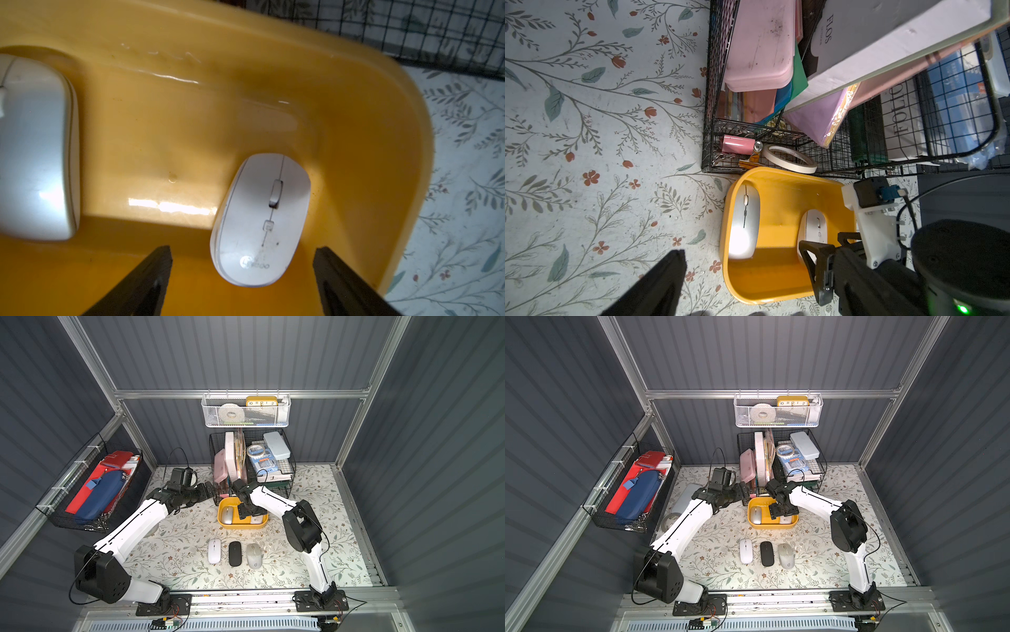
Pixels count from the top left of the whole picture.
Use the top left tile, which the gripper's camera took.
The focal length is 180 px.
For the white mouse at (262, 218), the width is 58mm.
Physically, the white mouse at (262, 218) is about 93mm in length.
